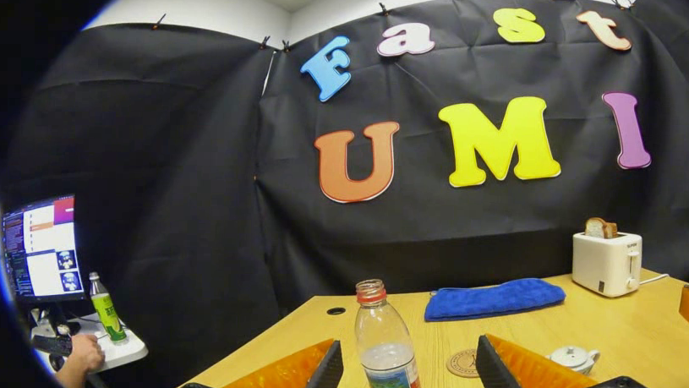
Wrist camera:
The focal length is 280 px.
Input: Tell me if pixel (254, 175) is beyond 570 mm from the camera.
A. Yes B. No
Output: A
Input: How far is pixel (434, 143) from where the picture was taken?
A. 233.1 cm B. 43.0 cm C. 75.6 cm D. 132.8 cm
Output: C
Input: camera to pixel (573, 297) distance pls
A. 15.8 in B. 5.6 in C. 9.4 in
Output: A
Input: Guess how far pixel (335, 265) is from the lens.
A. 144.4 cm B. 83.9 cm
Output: B
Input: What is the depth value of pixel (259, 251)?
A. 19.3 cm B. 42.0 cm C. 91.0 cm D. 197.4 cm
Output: C
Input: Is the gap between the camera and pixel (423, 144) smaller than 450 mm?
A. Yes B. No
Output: B
